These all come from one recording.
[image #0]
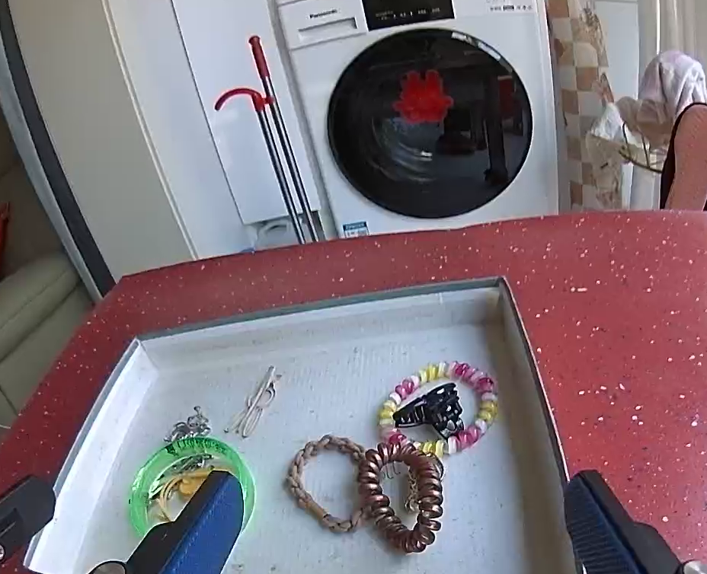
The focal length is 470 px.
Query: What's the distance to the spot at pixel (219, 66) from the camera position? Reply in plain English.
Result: The spot at pixel (219, 66) sits about 1090 mm away.
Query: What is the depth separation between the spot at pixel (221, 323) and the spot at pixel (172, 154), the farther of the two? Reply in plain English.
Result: 647 mm.
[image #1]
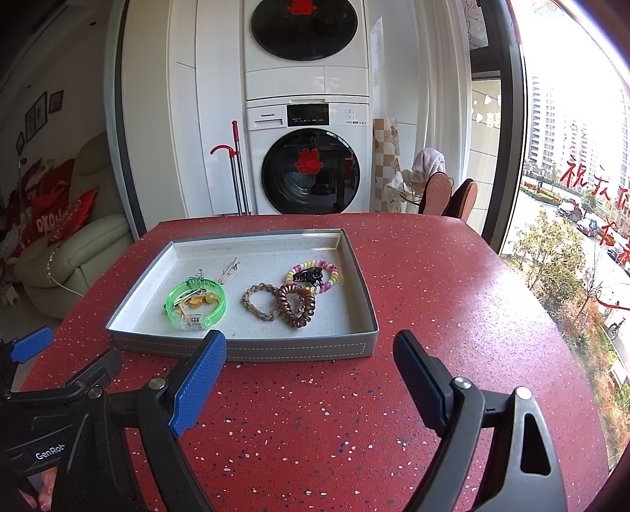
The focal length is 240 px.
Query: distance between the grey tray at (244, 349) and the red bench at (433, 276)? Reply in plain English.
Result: I get 273 mm.
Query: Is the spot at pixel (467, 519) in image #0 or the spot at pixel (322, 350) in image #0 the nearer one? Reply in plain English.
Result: The spot at pixel (467, 519) in image #0 is closer.
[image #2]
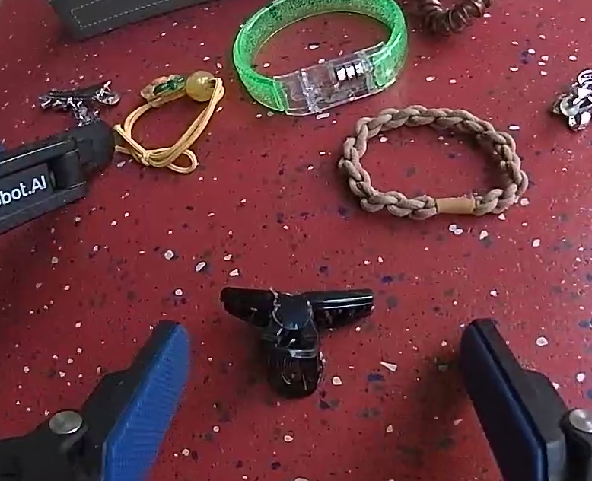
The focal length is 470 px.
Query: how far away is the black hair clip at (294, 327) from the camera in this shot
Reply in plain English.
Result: The camera is 122 mm from the black hair clip at (294, 327).
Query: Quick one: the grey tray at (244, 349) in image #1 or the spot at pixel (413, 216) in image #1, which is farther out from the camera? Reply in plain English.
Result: The farther one is the spot at pixel (413, 216) in image #1.
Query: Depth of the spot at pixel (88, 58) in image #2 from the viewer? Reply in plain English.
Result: Approximately 250 mm.
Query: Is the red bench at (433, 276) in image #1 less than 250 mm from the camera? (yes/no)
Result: no
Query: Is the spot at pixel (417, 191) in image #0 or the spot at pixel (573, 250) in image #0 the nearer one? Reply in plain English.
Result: The spot at pixel (573, 250) in image #0.
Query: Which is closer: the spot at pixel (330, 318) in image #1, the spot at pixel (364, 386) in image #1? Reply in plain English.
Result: The spot at pixel (364, 386) in image #1, by the look of it.
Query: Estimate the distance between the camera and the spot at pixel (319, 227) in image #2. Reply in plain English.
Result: Depth: 154 mm.
